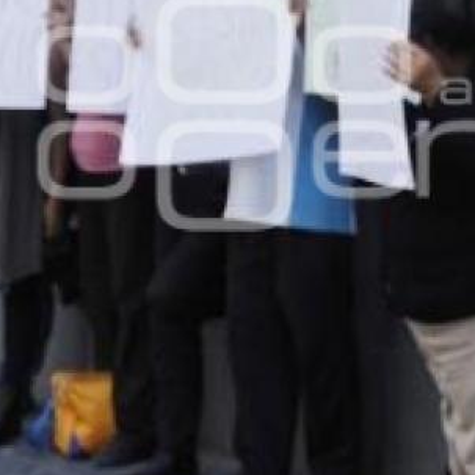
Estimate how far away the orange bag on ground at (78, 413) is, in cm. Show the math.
Edges: (82, 370), (82, 456)
True size ≈ 29.3 cm
Size in the image = 456 - 370 = 86 px
Focal length ≈ 1960 px
Depth = focal length * true size / size in the image = 1960 * 29.3 / 86 = 667.8 cm
